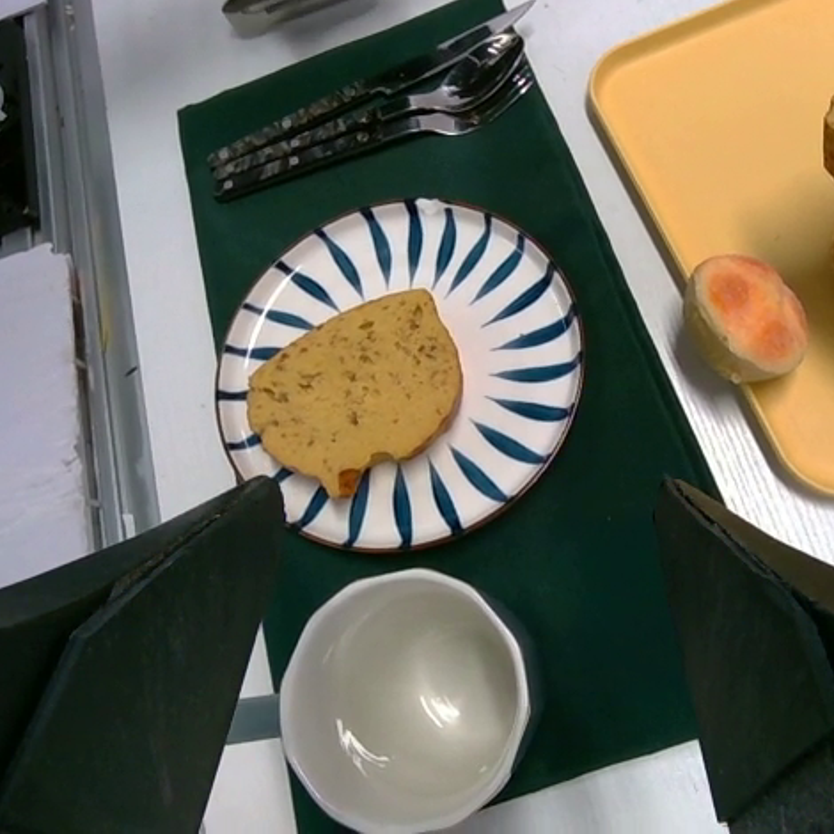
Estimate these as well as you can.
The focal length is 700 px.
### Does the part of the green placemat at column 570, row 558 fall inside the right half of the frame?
Yes

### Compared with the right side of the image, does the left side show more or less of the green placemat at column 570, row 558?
Less

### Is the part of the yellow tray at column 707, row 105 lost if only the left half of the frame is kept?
Yes

